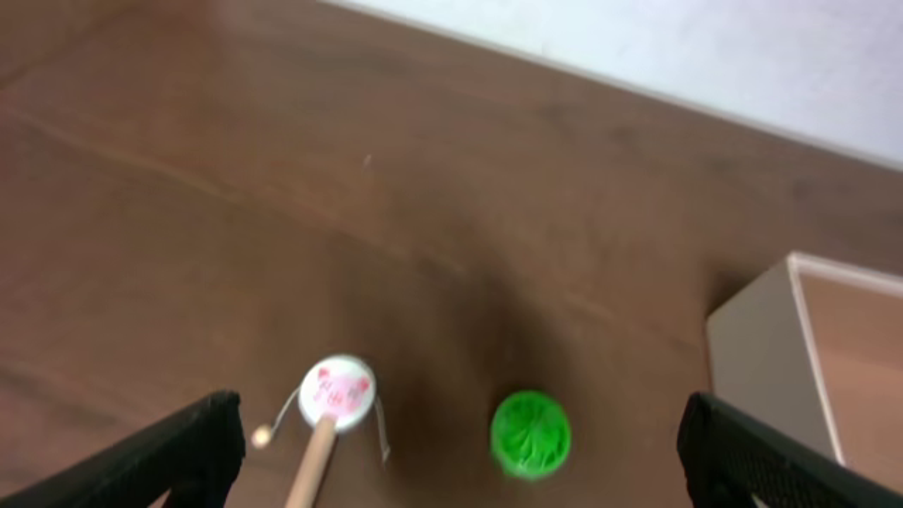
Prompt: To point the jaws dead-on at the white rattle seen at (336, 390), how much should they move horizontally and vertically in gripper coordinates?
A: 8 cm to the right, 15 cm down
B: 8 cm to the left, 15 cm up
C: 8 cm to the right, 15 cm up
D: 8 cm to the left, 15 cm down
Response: D: 8 cm to the left, 15 cm down

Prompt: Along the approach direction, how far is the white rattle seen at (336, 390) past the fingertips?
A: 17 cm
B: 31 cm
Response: A: 17 cm

